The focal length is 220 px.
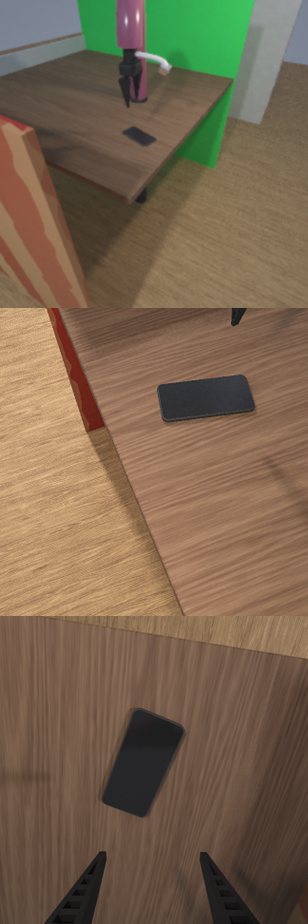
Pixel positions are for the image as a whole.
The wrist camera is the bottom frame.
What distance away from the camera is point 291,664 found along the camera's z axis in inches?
9.92

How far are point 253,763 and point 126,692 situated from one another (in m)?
0.186

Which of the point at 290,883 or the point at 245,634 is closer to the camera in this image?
the point at 290,883

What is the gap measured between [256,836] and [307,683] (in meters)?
0.214

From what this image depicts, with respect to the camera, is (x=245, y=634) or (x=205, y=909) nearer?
(x=205, y=909)

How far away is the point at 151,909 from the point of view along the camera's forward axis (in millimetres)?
392

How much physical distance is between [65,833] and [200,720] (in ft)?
0.844

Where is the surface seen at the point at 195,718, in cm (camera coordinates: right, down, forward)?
(5.0, -6.3, 27.6)

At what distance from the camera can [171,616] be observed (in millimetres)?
888

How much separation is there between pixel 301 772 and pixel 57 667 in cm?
33.2

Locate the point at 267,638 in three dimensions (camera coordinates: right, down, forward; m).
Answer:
(0.457, -0.531, 0.905)

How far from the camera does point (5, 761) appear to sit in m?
0.303

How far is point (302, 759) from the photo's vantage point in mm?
290

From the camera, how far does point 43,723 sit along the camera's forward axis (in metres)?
0.283

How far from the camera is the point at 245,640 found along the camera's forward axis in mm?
909

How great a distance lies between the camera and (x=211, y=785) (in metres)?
0.306
